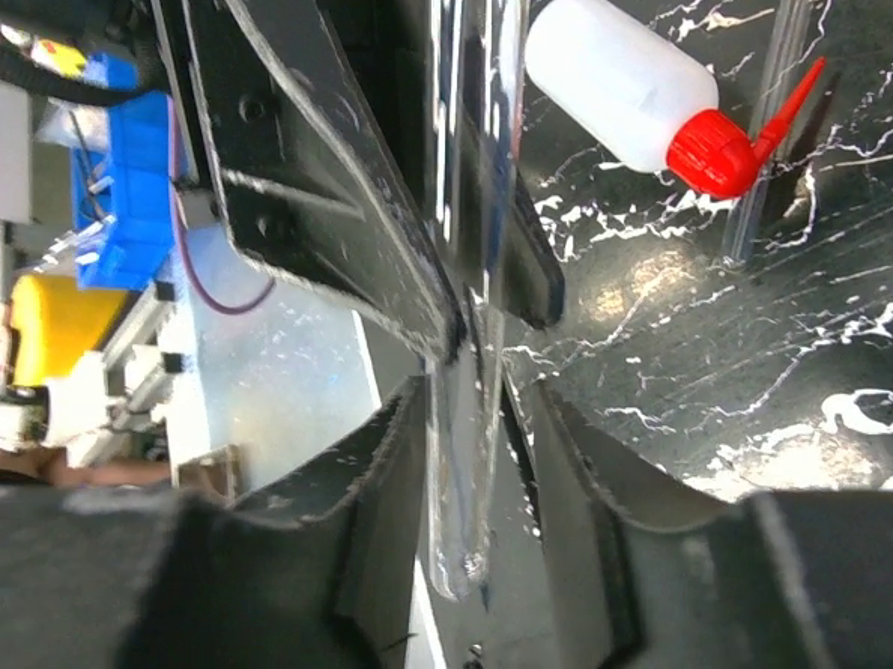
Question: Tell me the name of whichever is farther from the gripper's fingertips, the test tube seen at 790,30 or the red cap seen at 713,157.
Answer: The test tube.

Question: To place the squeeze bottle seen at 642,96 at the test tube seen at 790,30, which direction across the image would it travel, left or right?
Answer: Right.

